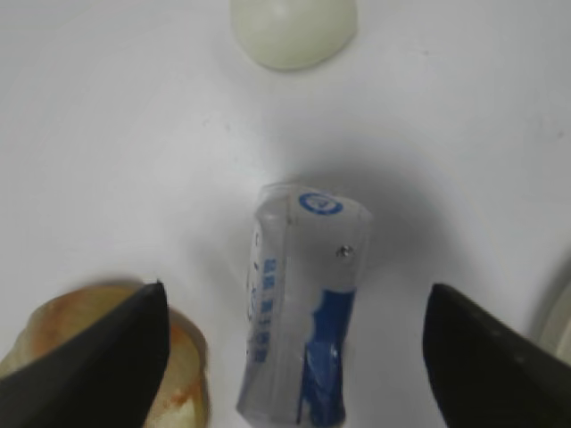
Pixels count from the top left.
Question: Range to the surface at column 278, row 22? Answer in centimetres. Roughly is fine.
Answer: 23 cm

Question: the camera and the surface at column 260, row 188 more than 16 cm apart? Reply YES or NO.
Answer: YES

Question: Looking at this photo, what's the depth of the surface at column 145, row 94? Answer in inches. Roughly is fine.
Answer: 10 in

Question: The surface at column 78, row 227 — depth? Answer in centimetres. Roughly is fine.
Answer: 25 cm

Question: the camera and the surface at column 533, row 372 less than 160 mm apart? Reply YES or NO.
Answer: YES

